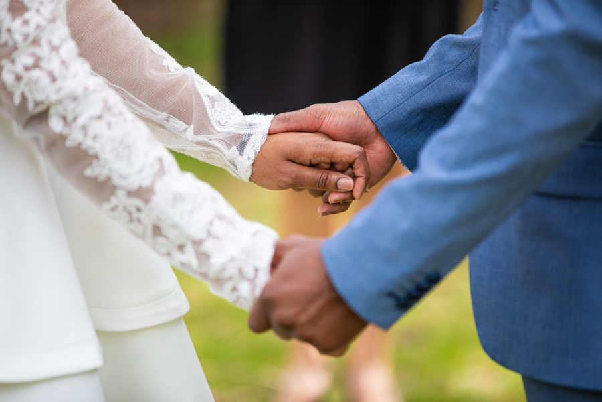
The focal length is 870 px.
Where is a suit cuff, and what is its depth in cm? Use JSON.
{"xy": [358, 284], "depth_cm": 93.9}
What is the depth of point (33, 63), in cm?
94.1
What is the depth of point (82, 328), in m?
1.003
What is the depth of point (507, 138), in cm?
89.4
